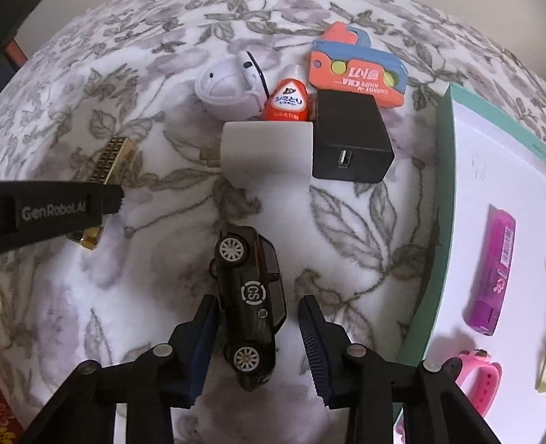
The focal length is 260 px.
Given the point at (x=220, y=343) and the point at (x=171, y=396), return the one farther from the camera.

the point at (x=220, y=343)

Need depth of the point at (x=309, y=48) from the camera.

7.8 inches

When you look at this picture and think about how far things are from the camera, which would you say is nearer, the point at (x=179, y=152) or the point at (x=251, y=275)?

the point at (x=251, y=275)

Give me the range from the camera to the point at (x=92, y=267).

5.4 inches

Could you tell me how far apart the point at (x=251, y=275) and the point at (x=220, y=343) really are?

1.9 inches

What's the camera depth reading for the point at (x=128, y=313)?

5.0 inches

